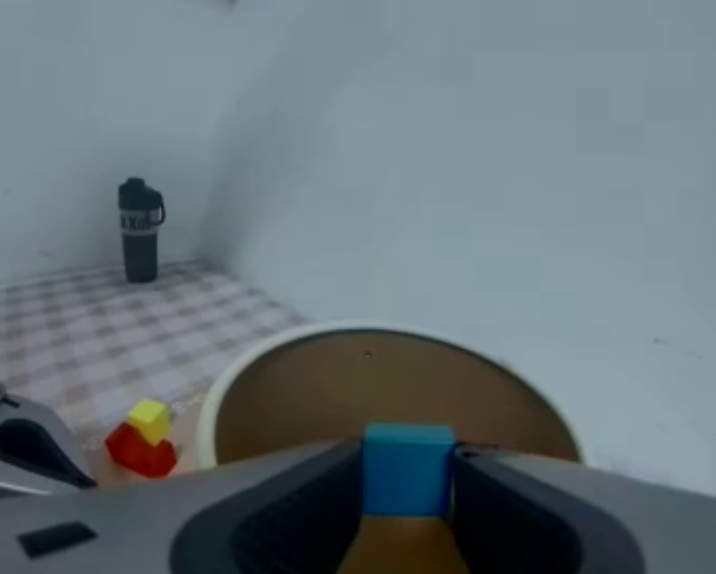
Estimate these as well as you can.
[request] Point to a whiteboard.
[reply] No whiteboard in view, so I can't say.
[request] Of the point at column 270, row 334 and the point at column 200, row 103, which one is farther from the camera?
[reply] The point at column 200, row 103
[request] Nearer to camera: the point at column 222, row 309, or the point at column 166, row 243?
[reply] The point at column 222, row 309
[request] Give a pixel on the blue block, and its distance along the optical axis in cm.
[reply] column 406, row 468, 11.0 cm
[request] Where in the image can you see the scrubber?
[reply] I don't see the scrubber anywhere in the frame.
